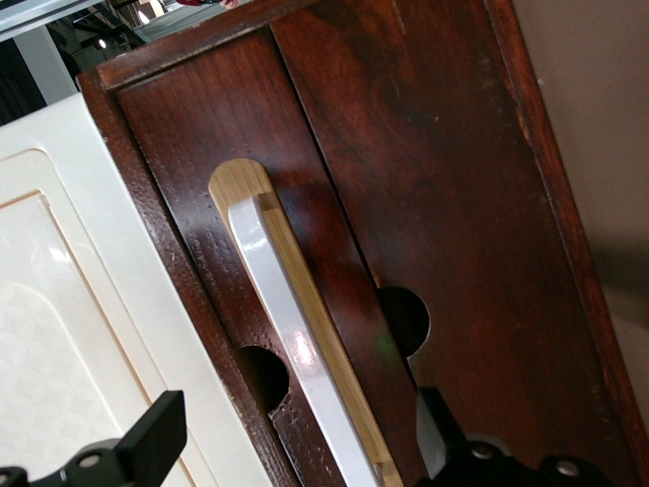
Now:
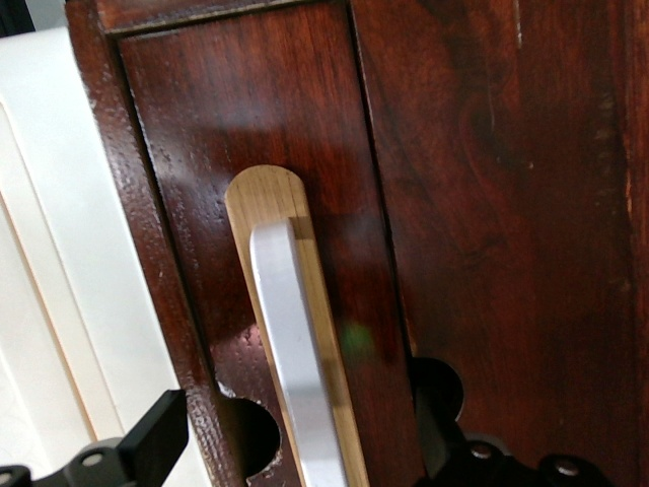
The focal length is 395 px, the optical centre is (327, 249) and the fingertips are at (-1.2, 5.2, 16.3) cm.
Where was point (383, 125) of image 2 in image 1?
[314, 112]
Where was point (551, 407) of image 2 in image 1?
[505, 313]
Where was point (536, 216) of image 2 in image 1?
[451, 157]
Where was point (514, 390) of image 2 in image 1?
[470, 303]
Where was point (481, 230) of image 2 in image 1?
[409, 177]
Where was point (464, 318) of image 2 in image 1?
[413, 249]
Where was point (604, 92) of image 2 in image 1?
[480, 52]
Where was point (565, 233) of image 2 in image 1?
[478, 166]
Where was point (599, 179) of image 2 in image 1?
[495, 118]
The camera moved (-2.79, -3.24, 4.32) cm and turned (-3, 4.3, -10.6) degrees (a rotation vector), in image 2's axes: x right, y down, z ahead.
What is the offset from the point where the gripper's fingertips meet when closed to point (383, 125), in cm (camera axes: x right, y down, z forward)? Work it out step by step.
In image 1: (314, 112)
Lens distortion: small
With the camera's turn undone = (314, 112) rotated by (3, -4.3, 10.6) degrees = (312, 85)
Parallax in x = 312 − 383 = -71 px
Pixels from centre = 312 − 327 = -15 px
Depth = (focal length × move right − pixels from centre × move ahead) ÷ parallax = (395 × (-2.79) − (-15) × 4.32) ÷ (-71) = (-1102.05 − (-64.8)) ÷ (-71) = -1037.25 ÷ (-71) = 14.6 cm
Right of the camera = (x − centre x) × depth ÷ focal length = (383 − 327) × 14.6 ÷ 395 = 2.1 cm
Down from the camera = (y − centre y) × depth ÷ focal length = (125 − 249) × 14.6 ÷ 395 = -4.6 cm
Offset = (right, down, depth) − fingertips = (2.1, -4.6, 14.6) − (-1.2, 5.2, 16.3) = (3.3, -9.8, -1.7) cm
Is that point where the fingertips would close? no
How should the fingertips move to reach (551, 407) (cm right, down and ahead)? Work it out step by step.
In image 1: (505, 313)
Lens distortion: small
With the camera's turn undone = (505, 313) rotated by (3, -4.3, 10.6) degrees = (457, 318)
Parallax in x = 457 − 551 = -94 px
Pixels from centre = 457 − 327 = 130 px
Depth = (focal length × move right − pixels from centre × move ahead) ÷ parallax = (395 × (-2.79) − 130 × 4.32) ÷ (-94) = (-1102.05 − 561.6) ÷ (-94) = -1663.65 ÷ (-94) = 17.7 cm
Right of the camera = (x − centre x) × depth ÷ focal length = (551 − 327) × 17.7 ÷ 395 = 10.0 cm
Down from the camera = (y − centre y) × depth ÷ focal length = (407 − 249) × 17.7 ÷ 395 = 7.1 cm
Offset = (right, down, depth) − fingertips = (10.0, 7.1, 17.7) − (-1.2, 5.2, 16.3) = (11.2, 1.9, 1.4) cm
Is that point where the fingertips would close? no
